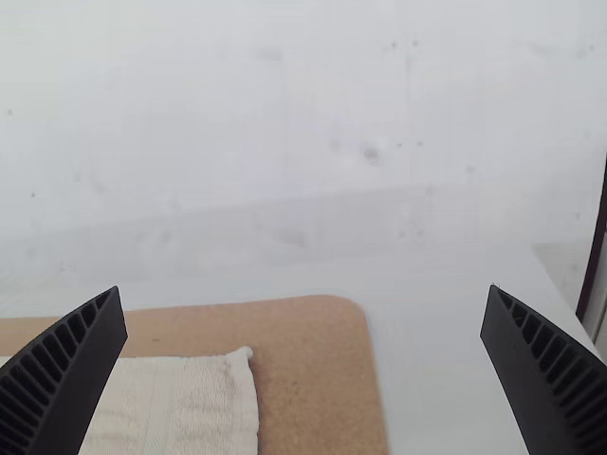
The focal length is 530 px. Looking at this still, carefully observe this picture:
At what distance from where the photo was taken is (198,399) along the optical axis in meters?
0.361

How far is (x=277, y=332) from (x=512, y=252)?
0.778 feet

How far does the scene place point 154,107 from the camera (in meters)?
0.686

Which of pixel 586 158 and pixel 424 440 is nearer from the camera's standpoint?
pixel 424 440

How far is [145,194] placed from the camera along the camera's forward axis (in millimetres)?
757

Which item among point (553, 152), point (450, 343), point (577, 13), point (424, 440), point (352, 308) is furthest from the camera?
point (553, 152)

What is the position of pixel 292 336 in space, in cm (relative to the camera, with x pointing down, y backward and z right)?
(7.7, -41.2, -1.4)

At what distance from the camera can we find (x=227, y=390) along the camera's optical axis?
36.7 cm

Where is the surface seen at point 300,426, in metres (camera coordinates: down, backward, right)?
(0.126, -0.333, -0.007)

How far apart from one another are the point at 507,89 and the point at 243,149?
391 mm

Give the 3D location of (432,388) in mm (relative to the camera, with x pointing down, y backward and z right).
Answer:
(106, -348, 86)

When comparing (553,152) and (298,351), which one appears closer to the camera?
(298,351)

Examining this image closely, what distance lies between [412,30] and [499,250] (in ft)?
1.091

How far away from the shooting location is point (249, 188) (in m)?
0.754

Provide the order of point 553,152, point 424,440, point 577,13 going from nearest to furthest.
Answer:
1. point 424,440
2. point 577,13
3. point 553,152

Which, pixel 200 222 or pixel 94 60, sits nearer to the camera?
pixel 94 60

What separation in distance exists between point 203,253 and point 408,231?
0.320 metres

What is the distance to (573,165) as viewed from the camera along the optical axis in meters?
0.739

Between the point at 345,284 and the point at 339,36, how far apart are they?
353 millimetres

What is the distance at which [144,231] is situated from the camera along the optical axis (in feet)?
2.592

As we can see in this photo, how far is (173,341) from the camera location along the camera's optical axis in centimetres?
42.0

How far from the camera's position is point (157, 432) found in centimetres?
33.6

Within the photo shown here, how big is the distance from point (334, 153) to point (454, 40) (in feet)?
0.781
